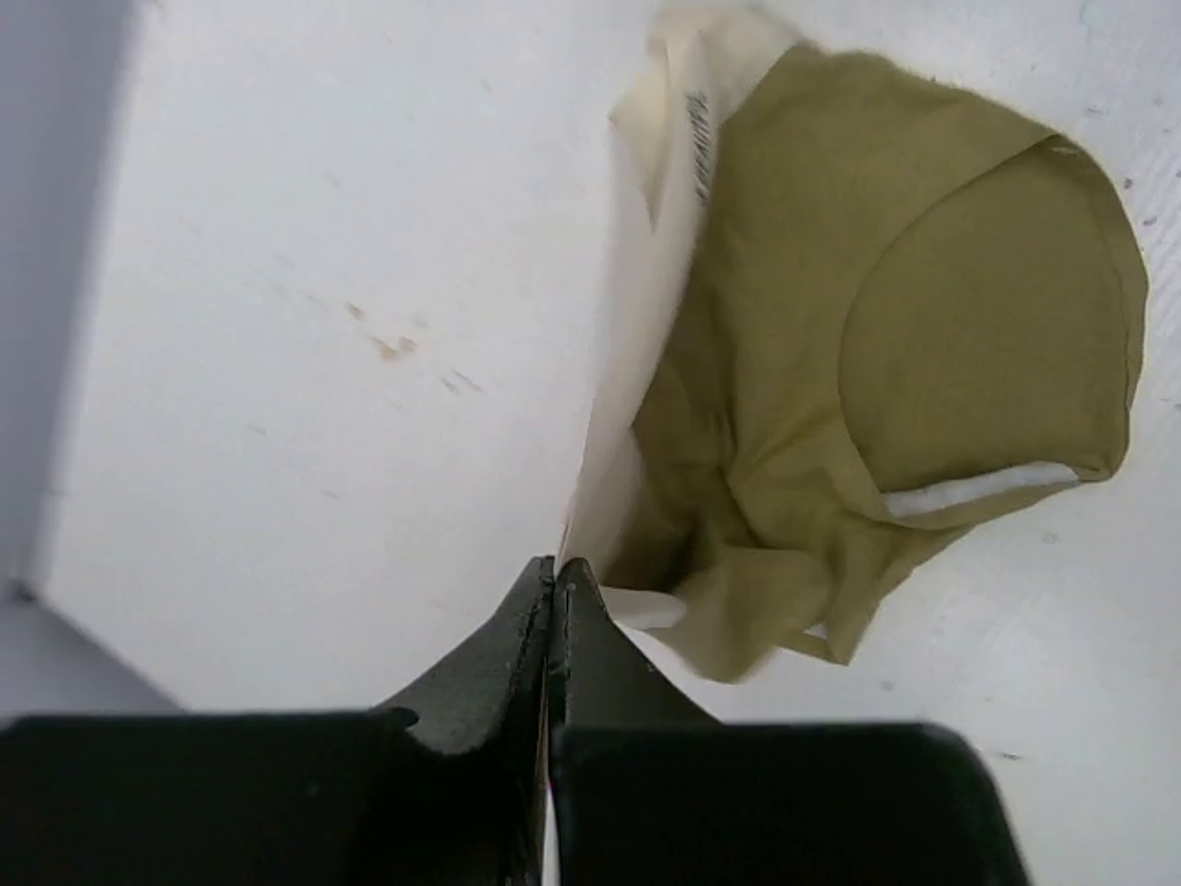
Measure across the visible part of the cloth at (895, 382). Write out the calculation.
Real span ≈ 23.2 cm
Edge pixels: (816, 654), (979, 98)
Span in pixels = √((979 - 816)² + (654 - 98)²) = 579 px
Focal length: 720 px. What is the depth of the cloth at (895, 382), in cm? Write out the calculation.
Distance from the camera = focal length · real span / span in pixels = 720 · 23.2 / 579 = 28.8 cm
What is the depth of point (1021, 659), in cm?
29.5
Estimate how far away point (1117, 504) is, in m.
0.27
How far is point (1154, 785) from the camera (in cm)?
28.4
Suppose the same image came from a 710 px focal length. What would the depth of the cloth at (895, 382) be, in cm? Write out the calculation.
Distance from the camera = focal length · real span / span in pixels = 710 · 23.2 / 579 = 28.4 cm
